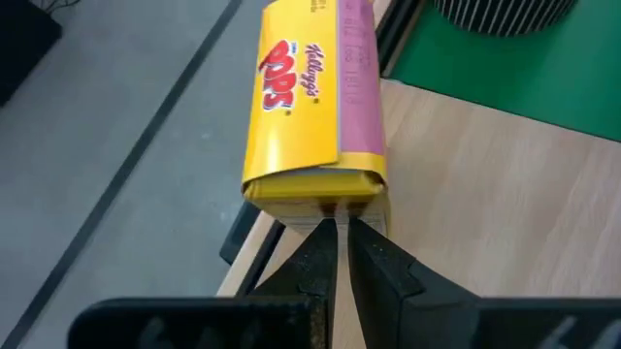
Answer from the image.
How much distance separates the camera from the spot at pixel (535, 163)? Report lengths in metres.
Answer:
Around 0.184 metres.
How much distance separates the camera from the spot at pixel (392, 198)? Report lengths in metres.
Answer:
Around 0.196 metres.
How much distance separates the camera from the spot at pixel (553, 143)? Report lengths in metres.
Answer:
Around 0.186 metres.
